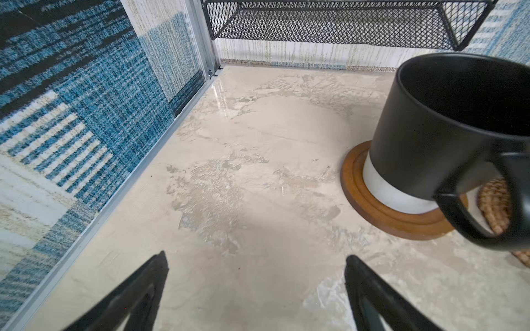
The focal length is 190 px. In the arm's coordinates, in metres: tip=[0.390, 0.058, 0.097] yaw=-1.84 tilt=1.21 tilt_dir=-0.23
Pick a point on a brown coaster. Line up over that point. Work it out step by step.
Brown coaster: at (384, 221)
Spot straight below the gripper: (262, 295)
Error right in the picture ≈ 0.115 m
Error up in the picture ≈ 0.048 m
Picture right, in the arm's axes = (cos(yaw), sin(yaw)) = (cos(-1.84), sin(-1.84)) = (-0.266, -0.964)
Picture up, in the arm's axes = (-sin(yaw), cos(yaw)) = (0.964, -0.266)
Move = error right * picture right + error up * picture up = 0.115 * (-0.266, -0.964) + 0.048 * (0.964, -0.266) = (0.016, -0.124) m
Goal = tip + move = (0.390, 0.058) + (0.016, -0.124) = (0.406, -0.066) m
Distance to move = sqrt(0.016^2 + (-0.124)^2) = 0.125 m
Lined up before moving (within 0.02 m)? 0.125 >= 0.02, so no
